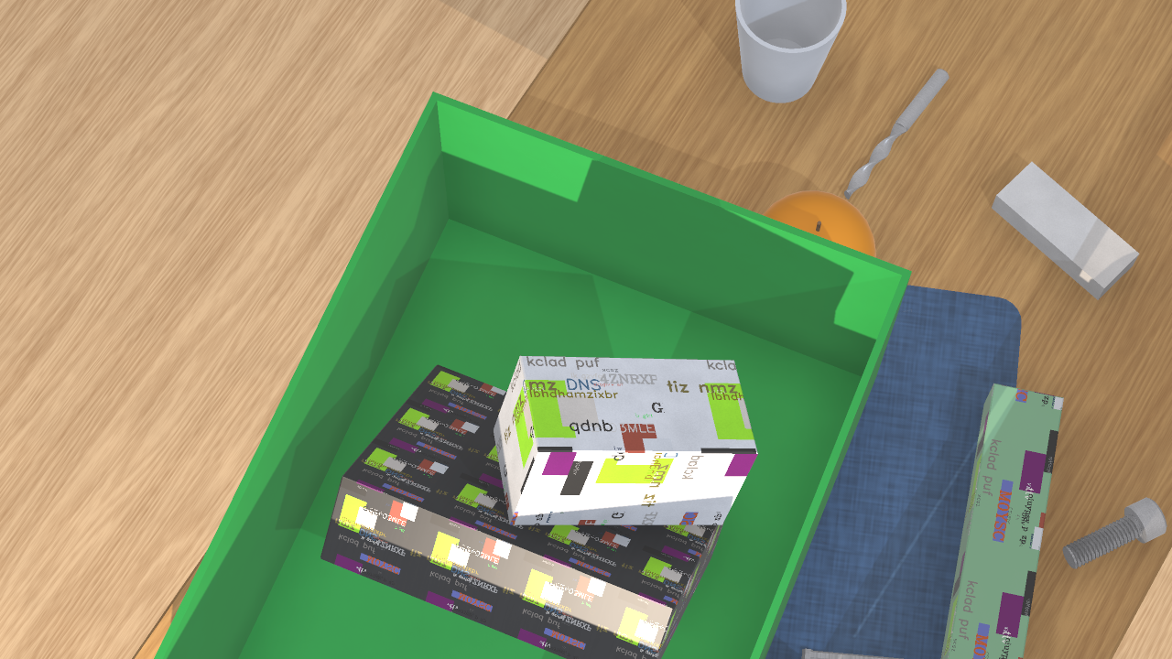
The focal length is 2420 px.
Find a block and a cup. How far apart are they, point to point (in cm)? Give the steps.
Block: pixel (1065, 231), depth ≈ 156.6 cm
Cup: pixel (786, 30), depth ≈ 162.6 cm
Gap across the image ≈ 22.3 cm
Depth gap = 162.6 - 156.6 = 6.0 cm
Straight-line distance = √(gap across the image² + depth gap²) = √(22.3² + 6.0²) = 23.1 cm
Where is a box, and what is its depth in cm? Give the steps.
Location: (489, 566)
Edges: (362, 454), (695, 589)
Apparent size = √((695 - 362)² + (589 - 454)²) = 359 px
Real size ≈ 20.5 cm
Distance = focal length · real size / apparent size = 2420 · 20.5 / 359 = 138.2 cm
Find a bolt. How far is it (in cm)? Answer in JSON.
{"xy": [1119, 533], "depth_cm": 149.1}
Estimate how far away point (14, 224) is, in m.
2.50
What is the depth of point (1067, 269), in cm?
157.2
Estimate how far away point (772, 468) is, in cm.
152.1
